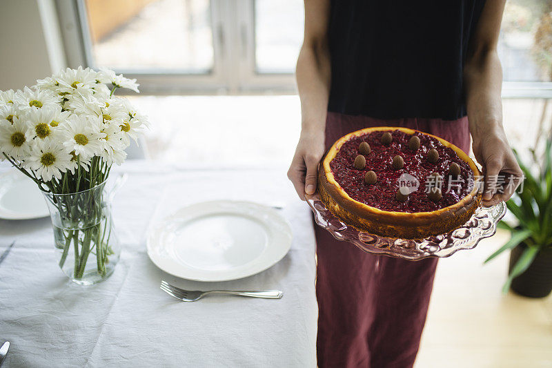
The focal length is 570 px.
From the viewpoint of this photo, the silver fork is 35.3 in away.
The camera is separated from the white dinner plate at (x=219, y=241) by 39.8 in.
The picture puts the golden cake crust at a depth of 36.0 in.
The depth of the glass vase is 35.1 in.
